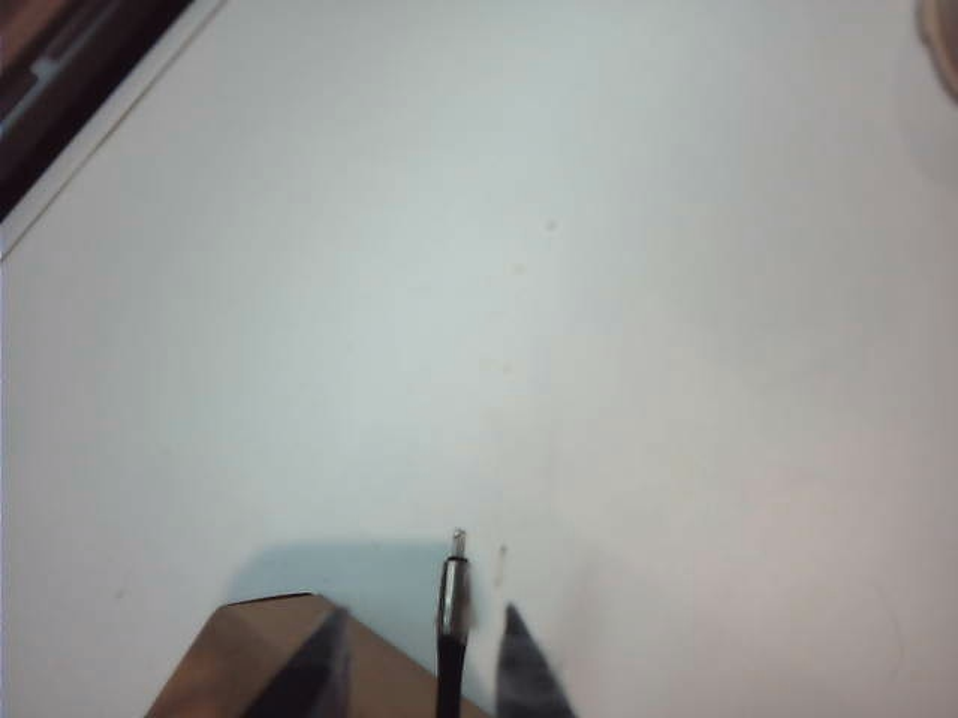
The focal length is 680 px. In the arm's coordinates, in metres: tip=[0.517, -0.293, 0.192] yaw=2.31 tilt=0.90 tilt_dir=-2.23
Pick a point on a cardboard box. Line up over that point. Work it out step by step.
Cardboard box: pixel (256, 664)
Where the gripper would land: (549, 631)
Offset right in the image ≈ -0.065 m
Offset up in the image ≈ -0.009 m
Image right, in the arm's axes = (cos(yaw), sin(yaw)) = (cos(2.31), sin(2.31)) = (-0.674, 0.739)
Image up, in the arm's axes = (-sin(yaw), cos(yaw)) = (-0.739, -0.674)
Move = offset right × image right + offset up × image up = -0.065 × (-0.674, 0.739) + (-0.009) × (-0.739, -0.674) = (0.050, -0.042) m
Target = tip + move = (0.517, -0.293) + (0.050, -0.042) = (0.567, -0.335) m
Length of the move = √(0.050² + (-0.042)²) = 0.065 m
Lined up before the move (within 0.02 m)? 0.065 ≥ 0.02, so no
